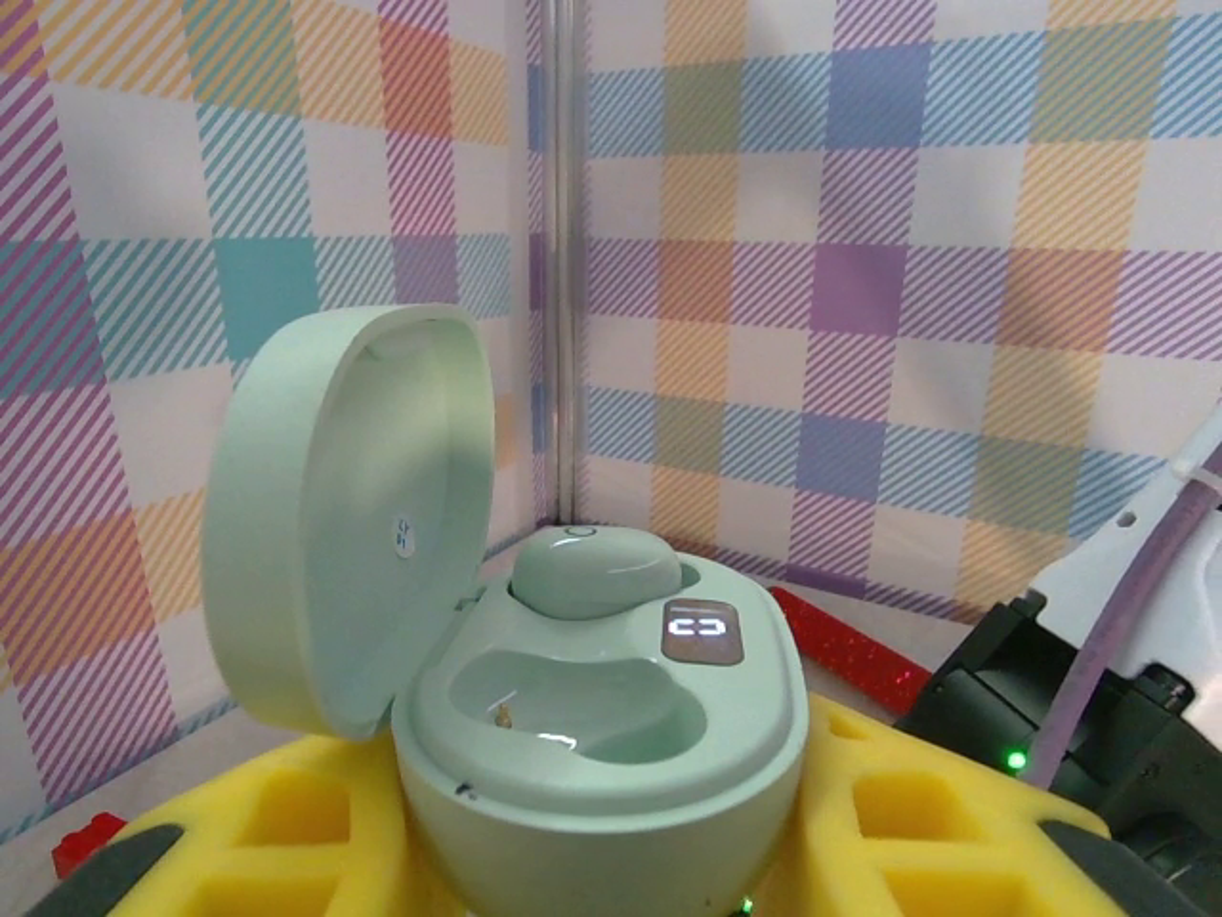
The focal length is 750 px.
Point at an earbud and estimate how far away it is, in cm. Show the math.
Location: (579, 572)
Edge pixels: (512, 573), (680, 573)
Span in the image = 680 - 512 = 168 px
Real span ≈ 2.0 cm
Distance from the camera = focal length · real span / span in the image = 750 · 2.0 / 168 = 8.9 cm
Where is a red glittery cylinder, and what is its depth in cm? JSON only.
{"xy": [837, 648], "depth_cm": 60.6}
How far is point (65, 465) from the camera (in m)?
0.464
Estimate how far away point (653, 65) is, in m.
0.791
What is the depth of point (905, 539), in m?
0.787
